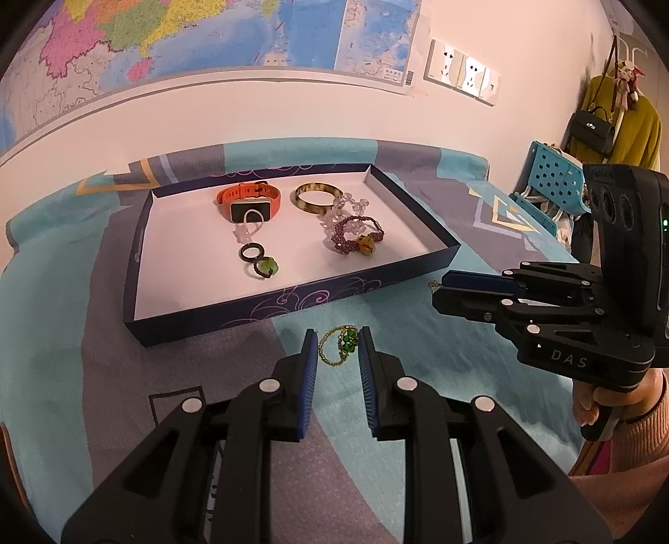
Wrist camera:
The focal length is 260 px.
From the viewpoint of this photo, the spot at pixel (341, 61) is 0.29 m away.
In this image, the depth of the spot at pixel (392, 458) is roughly 0.12 m.
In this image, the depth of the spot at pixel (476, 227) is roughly 0.33 m.
